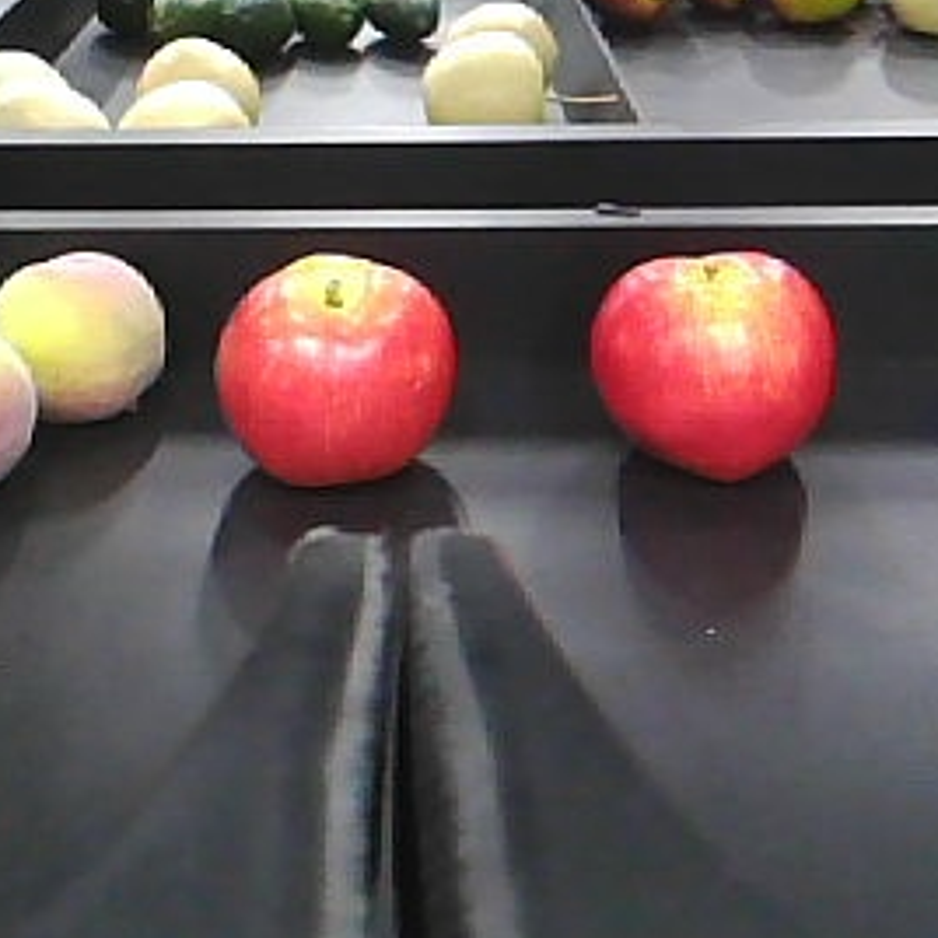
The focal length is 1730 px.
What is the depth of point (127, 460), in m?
0.74
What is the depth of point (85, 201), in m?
0.91
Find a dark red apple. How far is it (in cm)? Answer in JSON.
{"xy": [708, 344], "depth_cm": 67.5}
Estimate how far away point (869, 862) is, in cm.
50.1
